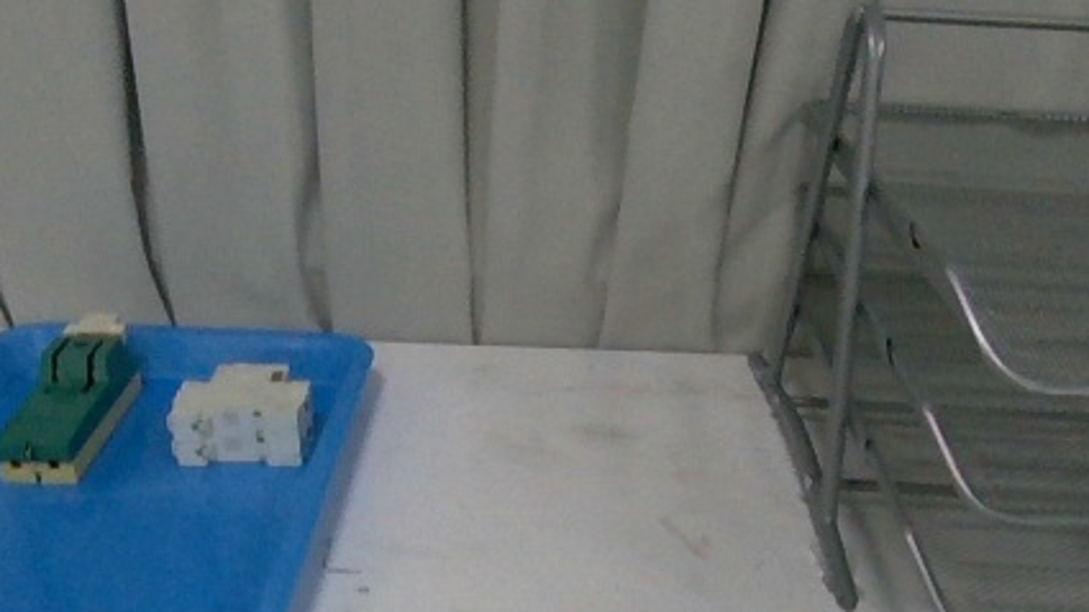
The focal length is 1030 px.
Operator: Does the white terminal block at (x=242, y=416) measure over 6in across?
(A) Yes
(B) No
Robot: B
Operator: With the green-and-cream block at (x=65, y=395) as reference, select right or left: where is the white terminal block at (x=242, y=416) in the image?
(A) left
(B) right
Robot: B
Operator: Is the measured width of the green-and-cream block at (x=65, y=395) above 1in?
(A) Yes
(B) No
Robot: A
